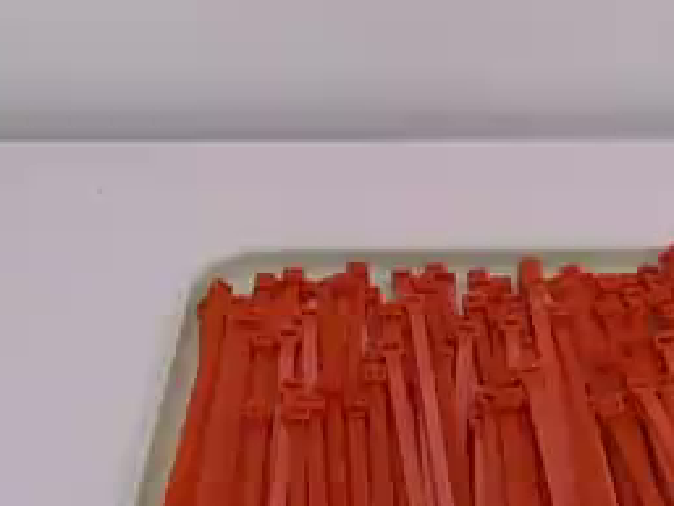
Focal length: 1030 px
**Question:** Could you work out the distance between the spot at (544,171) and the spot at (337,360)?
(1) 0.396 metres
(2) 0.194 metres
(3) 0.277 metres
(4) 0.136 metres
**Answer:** (2) 0.194 metres

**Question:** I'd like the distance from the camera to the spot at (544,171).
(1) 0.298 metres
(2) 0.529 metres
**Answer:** (2) 0.529 metres

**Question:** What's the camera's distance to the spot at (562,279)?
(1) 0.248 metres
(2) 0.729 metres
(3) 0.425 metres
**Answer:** (3) 0.425 metres

